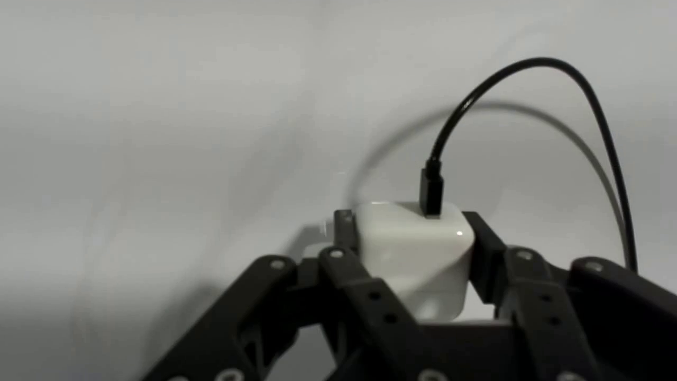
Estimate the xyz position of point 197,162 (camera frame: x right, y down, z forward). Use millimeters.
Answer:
(-64, -13, 174)

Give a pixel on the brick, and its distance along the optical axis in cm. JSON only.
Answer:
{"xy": [415, 262], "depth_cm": 14.3}

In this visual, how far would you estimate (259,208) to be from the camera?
0.606ft

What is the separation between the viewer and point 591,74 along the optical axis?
8.43 inches

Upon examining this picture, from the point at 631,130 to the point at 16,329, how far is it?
33.3cm

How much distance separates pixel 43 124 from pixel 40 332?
0.093 m

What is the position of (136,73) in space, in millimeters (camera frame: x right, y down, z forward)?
(-84, -49, 161)

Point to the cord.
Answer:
(541,62)

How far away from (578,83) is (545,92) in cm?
2.2

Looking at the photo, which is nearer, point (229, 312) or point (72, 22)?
point (229, 312)

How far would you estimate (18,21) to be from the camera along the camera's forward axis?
148mm

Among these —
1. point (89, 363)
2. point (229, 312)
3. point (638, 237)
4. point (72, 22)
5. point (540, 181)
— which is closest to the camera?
point (229, 312)

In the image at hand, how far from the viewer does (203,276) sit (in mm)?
185

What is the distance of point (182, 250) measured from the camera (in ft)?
0.592

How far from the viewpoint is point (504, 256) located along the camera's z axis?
12.8cm

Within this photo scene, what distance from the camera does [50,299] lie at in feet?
0.564

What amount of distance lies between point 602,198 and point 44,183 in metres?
0.290

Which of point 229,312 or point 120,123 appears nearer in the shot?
point 229,312

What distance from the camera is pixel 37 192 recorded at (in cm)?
16.2
